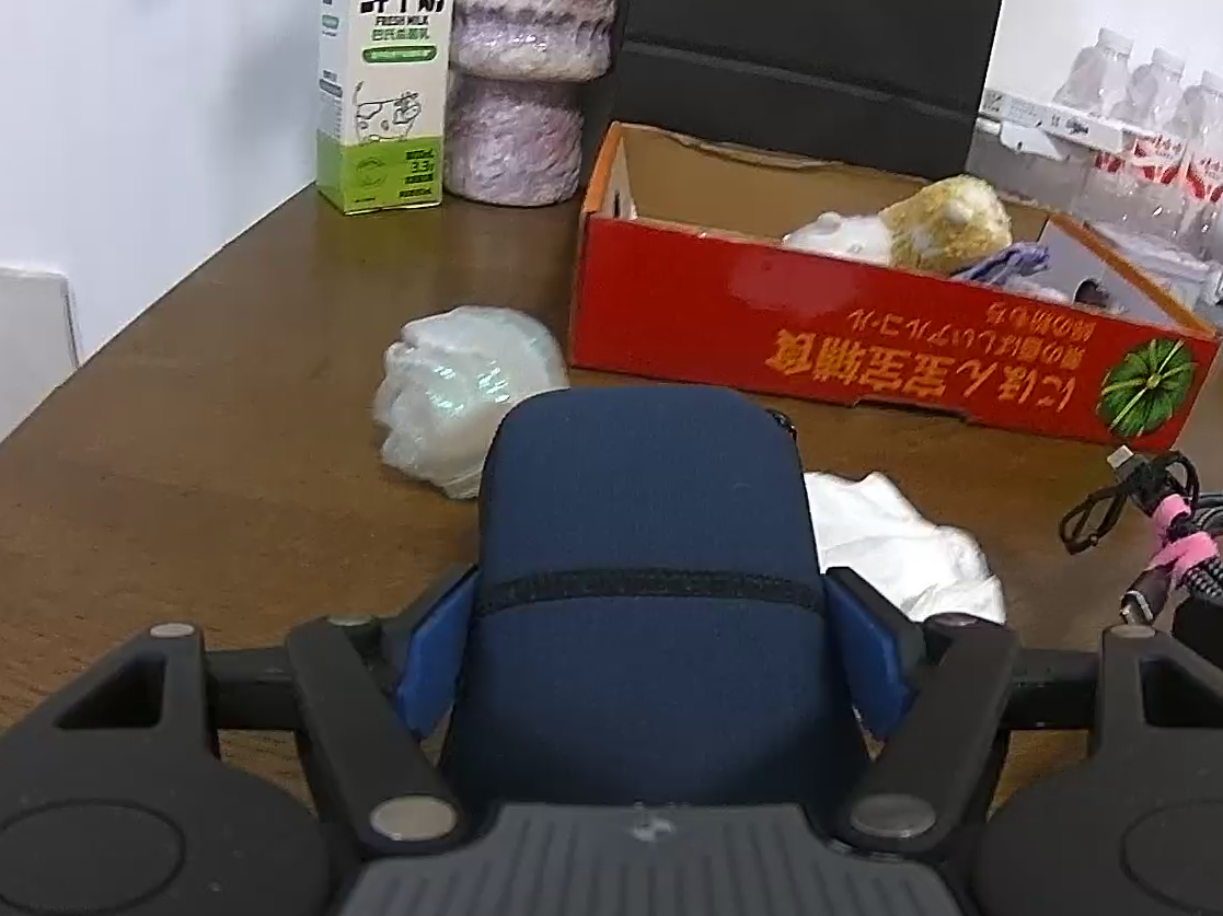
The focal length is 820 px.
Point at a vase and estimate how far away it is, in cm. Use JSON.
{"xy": [528, 33], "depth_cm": 48.9}
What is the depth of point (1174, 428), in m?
0.367
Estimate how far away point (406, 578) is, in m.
0.227
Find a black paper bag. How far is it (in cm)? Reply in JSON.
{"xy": [812, 0], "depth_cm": 49.3}
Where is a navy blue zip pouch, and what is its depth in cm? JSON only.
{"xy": [647, 525], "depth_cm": 13.3}
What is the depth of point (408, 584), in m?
0.225
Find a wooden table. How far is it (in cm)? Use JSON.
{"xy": [199, 448], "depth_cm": 26.2}
